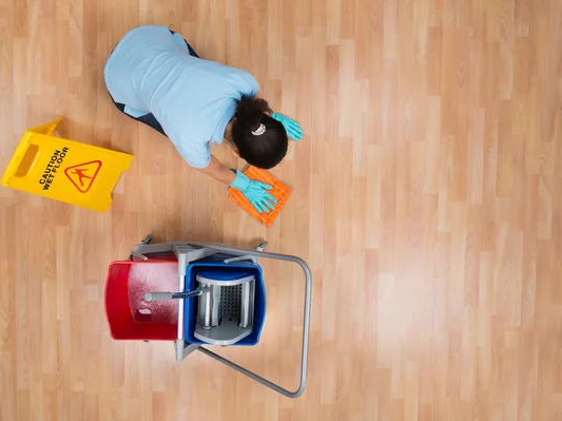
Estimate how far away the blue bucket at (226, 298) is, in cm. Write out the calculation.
Endpoints: (221, 256), (221, 345)
Physical size ≈ 31.9 cm
Size in the image = 345 − 256 = 89 px
Focal length ≈ 470 px
Depth = focal length × physical size ÷ size in the image = 470 × 31.9 ÷ 89 = 168.5 cm
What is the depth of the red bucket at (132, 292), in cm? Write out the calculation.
Endpoints: (141, 259), (141, 340)
Physical size ≈ 31.5 cm
Size in the image = 340 − 259 = 81 px
Depth = focal length × physical size ÷ size in the image = 470 × 31.5 ÷ 81 = 182.8 cm
